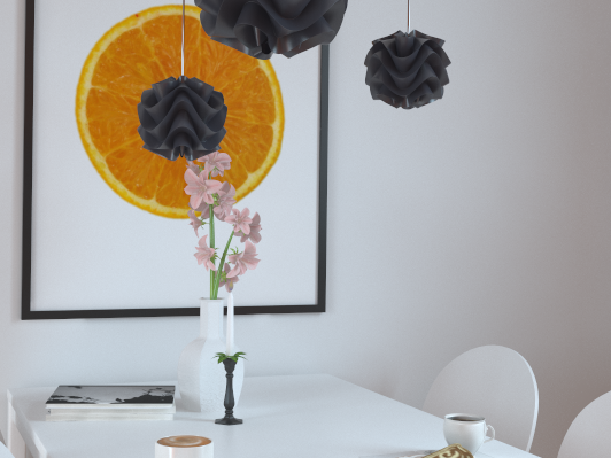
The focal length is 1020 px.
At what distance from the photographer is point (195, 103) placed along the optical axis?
185cm

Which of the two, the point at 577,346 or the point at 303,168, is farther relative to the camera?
the point at 577,346

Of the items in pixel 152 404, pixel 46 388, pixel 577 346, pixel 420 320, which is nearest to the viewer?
pixel 152 404

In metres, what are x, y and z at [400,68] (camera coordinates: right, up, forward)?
(0.19, 0.32, 2.02)

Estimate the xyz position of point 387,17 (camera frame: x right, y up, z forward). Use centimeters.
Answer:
(23, 59, 281)

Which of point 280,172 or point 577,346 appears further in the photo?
point 577,346

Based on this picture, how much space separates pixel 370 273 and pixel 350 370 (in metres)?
0.27

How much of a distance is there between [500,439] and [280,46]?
1.14 metres

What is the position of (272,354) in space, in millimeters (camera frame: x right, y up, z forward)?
(-87, -332, 2708)

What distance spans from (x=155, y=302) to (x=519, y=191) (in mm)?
1127

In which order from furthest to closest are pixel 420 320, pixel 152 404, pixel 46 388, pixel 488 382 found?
pixel 420 320
pixel 488 382
pixel 46 388
pixel 152 404

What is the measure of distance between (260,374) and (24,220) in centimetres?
74

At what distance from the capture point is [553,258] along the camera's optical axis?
9.97 feet

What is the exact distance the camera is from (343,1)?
75.7 inches

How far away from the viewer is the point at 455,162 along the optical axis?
291 centimetres

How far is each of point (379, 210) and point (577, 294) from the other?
2.31ft

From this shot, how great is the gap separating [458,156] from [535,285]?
1.49 feet

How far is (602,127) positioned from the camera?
3097mm

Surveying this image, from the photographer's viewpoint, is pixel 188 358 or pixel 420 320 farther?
pixel 420 320

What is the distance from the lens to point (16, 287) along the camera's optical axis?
2.45m

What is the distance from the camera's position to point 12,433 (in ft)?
7.83

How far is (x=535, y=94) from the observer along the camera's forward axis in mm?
3004

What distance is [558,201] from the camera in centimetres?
304
